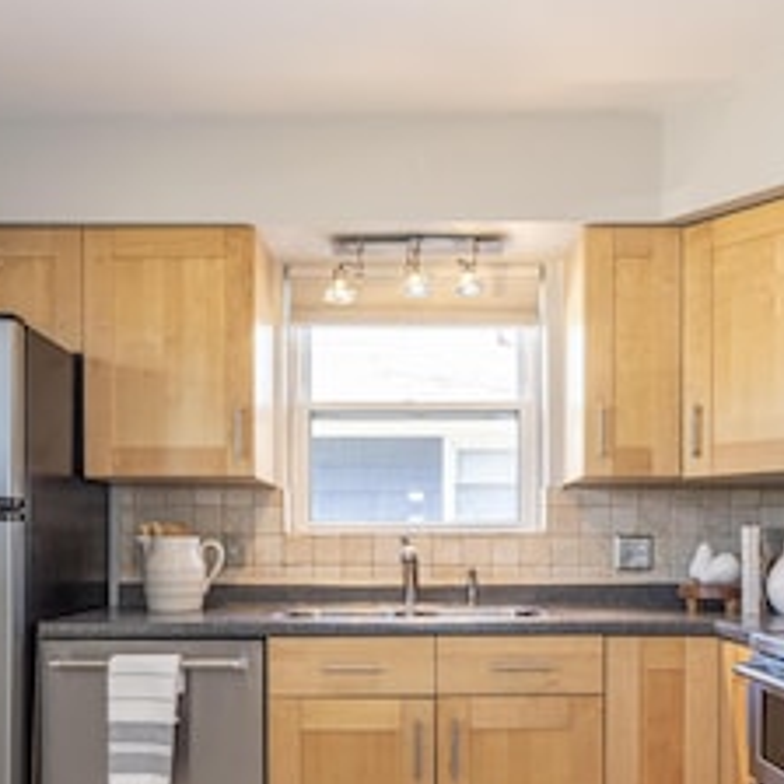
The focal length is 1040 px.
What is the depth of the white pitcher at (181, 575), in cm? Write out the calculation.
Opposite edges: (141, 564), (225, 564)
Physical span ≈ 25.5 cm
Span in pixels = 225 − 141 = 84 px
Distance from the camera = focal length × physical span / span in pixels = 1040 × 25.5 / 84 = 315.7 cm
